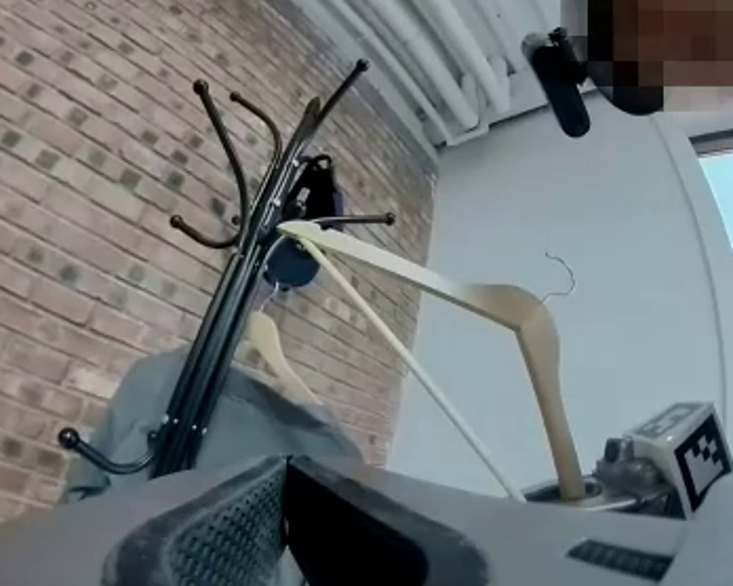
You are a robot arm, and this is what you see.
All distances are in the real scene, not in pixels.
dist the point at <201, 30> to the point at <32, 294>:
0.84 m
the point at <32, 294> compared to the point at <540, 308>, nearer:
the point at <540, 308>
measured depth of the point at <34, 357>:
0.36 m
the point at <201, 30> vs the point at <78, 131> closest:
the point at <78, 131>
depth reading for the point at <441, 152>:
1.75 m
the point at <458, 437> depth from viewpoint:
1.09 m
